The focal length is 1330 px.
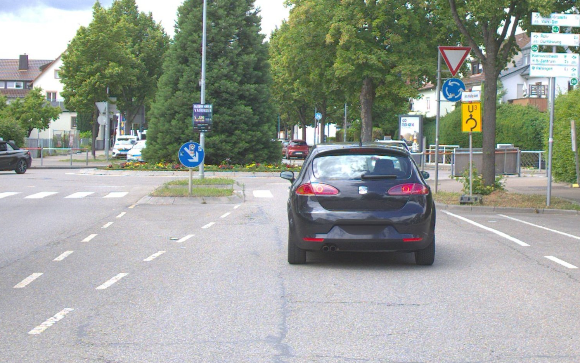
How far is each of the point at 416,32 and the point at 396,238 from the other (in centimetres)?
6259

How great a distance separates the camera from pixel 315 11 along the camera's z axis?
73125 millimetres

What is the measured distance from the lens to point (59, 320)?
10.9 metres

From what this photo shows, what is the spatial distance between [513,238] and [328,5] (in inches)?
2192

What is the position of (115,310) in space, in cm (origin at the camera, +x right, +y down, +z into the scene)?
(-153, 112, 1170)

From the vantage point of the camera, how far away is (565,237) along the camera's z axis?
790 inches

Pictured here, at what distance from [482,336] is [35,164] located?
47510 millimetres

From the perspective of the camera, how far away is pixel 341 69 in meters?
74.8

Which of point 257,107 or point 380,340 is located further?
point 257,107

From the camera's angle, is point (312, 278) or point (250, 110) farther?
point (250, 110)

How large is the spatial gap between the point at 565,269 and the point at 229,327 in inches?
242

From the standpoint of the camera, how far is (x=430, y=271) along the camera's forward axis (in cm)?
1519

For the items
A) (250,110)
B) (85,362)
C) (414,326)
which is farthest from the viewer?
(250,110)

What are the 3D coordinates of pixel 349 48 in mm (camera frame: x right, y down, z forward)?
(3328, -7418, 74635)

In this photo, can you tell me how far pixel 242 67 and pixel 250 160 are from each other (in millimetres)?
3749

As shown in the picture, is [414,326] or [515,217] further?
[515,217]

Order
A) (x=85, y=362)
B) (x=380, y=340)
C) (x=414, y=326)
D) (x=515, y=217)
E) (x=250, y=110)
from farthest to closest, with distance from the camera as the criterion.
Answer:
(x=250, y=110), (x=515, y=217), (x=414, y=326), (x=380, y=340), (x=85, y=362)

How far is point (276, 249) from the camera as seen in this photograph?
1801 cm

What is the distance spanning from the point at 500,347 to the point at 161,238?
10794 mm

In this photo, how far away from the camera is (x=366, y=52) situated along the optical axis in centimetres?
7286

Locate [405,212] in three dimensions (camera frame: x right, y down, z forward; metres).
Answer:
(1.28, 0.35, 14.69)

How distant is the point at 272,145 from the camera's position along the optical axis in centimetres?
5377

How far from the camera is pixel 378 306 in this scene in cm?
1210
